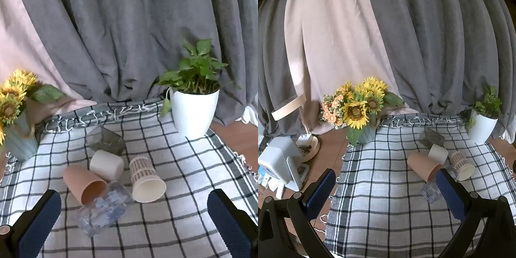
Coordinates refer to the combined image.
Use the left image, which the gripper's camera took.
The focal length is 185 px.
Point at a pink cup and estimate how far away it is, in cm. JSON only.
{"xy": [83, 181], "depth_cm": 37.1}
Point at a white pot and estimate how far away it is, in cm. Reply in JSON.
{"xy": [193, 109], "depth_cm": 45.4}
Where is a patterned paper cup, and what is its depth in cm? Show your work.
Pixel: (146, 180)
Endpoints: (131, 180), (160, 178)
Size in pixels = √((160 − 131)² + (180 − 178)²) = 29 px
Physical size ≈ 6.1 cm
Distance from the camera = focal length × physical size ÷ size in pixels = 185 × 6.1 ÷ 29 = 38.9 cm
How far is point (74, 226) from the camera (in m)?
0.366
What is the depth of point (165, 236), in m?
0.330
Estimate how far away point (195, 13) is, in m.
0.389
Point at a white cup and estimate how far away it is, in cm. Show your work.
Pixel: (106, 165)
Endpoints: (91, 159), (122, 173)
Size in pixels = √((122 − 91)² + (173 − 159)²) = 34 px
Physical size ≈ 8.2 cm
Distance from the camera = focal length × physical size ÷ size in pixels = 185 × 8.2 ÷ 34 = 44.6 cm
